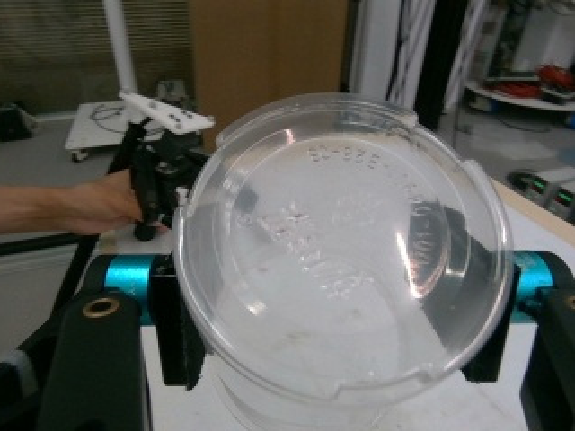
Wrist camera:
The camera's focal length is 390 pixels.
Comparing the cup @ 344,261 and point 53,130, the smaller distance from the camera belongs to the cup @ 344,261.
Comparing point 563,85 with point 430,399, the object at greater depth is point 563,85.
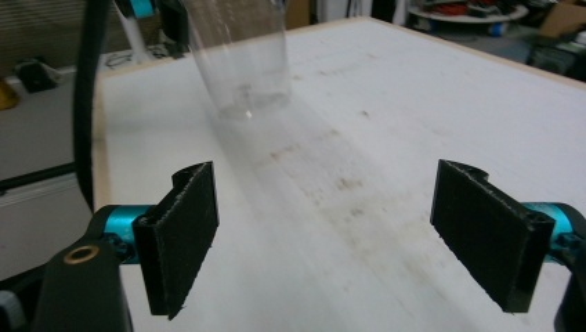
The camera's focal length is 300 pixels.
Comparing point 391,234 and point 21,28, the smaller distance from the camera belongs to point 391,234.
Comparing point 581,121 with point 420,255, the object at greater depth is point 581,121.
